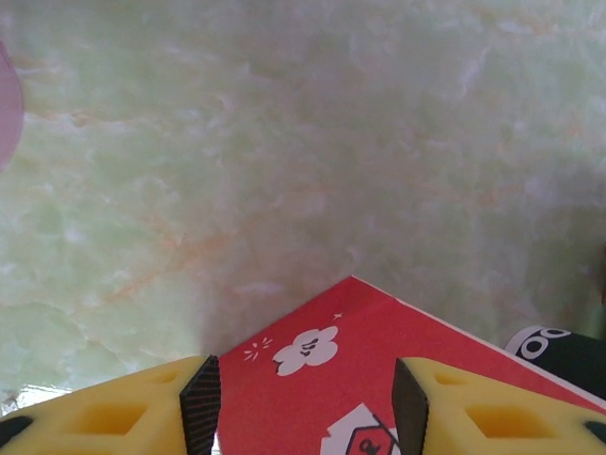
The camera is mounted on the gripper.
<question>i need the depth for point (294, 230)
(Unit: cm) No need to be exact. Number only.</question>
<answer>26</answer>
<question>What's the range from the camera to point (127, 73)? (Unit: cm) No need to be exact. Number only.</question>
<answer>22</answer>
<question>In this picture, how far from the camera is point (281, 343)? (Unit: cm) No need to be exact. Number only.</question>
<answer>23</answer>
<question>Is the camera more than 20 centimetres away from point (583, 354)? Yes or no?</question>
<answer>Yes</answer>
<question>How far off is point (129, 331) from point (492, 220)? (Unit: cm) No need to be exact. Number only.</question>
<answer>25</answer>
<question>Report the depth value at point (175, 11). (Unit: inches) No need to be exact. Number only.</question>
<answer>9</answer>
